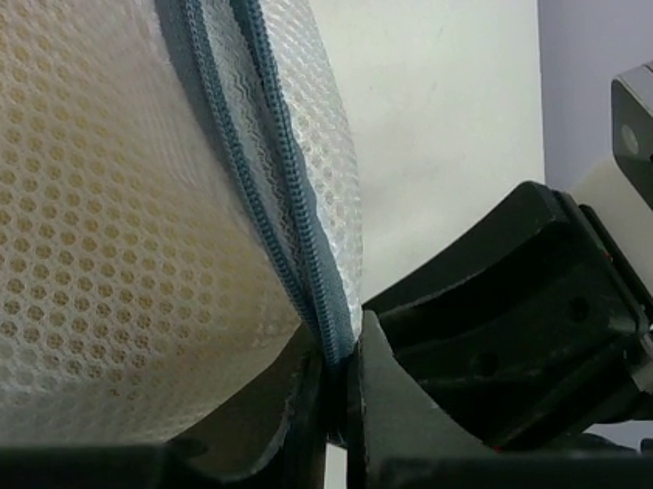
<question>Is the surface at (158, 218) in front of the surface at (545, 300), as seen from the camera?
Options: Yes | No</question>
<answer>Yes</answer>
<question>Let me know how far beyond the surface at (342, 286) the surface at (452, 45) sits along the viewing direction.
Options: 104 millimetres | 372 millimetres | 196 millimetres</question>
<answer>372 millimetres</answer>
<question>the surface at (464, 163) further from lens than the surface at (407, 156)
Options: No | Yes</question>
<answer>Yes</answer>
